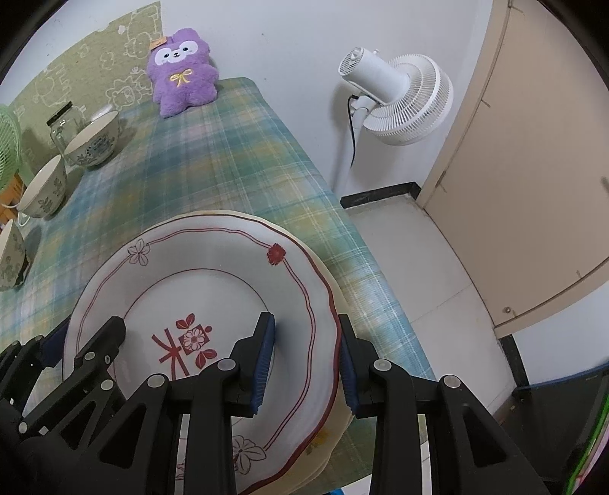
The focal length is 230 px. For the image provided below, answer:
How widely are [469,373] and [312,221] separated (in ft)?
3.583

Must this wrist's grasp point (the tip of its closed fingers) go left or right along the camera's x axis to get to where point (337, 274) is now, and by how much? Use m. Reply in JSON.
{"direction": "right", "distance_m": 0.027}

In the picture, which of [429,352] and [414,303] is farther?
[414,303]

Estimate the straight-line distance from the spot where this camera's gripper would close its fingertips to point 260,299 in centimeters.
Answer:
3.1

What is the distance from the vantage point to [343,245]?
0.206 meters

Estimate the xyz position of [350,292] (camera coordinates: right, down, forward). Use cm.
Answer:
(3.9, 2.6, 18.5)

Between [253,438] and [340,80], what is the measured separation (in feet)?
2.573

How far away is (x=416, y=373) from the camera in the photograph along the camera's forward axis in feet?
0.504

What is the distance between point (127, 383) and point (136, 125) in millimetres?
491

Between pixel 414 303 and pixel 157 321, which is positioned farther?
pixel 414 303

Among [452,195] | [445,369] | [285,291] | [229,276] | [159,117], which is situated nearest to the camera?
[285,291]

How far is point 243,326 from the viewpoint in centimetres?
13.1

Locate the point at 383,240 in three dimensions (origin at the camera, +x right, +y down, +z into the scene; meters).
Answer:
(0.394, -0.098, 1.094)

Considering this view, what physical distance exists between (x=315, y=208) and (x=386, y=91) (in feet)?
1.440

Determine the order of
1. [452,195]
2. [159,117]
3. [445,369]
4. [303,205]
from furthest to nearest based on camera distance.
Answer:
[452,195]
[445,369]
[159,117]
[303,205]

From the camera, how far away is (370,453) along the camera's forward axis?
0.407 ft

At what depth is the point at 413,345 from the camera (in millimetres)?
165

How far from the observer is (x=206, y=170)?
25.3cm

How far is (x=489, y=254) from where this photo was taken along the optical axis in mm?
847

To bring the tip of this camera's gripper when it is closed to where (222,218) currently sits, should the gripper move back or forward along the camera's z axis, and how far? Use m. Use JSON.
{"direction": "forward", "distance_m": 0.021}

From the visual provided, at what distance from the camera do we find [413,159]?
993 mm

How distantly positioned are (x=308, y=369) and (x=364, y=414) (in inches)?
1.40

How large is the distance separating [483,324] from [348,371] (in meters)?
1.233

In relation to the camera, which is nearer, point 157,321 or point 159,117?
point 157,321

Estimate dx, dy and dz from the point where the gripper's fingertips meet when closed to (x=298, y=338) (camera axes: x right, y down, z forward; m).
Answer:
(-0.003, 0.002, -0.019)

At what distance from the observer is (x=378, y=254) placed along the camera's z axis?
1057 mm

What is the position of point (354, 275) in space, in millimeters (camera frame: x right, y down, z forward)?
(43, 13, 192)
